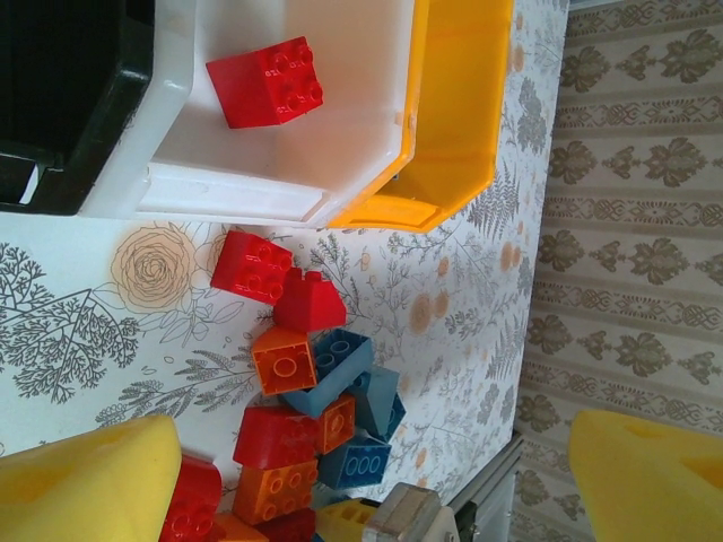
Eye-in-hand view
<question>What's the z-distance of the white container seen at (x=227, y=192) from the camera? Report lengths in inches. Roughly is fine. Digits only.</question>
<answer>7</answer>
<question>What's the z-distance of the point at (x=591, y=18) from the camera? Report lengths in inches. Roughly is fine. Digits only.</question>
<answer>26</answer>
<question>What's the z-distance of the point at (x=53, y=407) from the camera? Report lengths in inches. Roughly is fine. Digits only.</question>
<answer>7</answer>
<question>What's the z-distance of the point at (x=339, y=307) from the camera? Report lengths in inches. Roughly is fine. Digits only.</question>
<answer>11</answer>
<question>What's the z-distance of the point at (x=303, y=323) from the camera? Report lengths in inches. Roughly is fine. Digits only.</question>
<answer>10</answer>
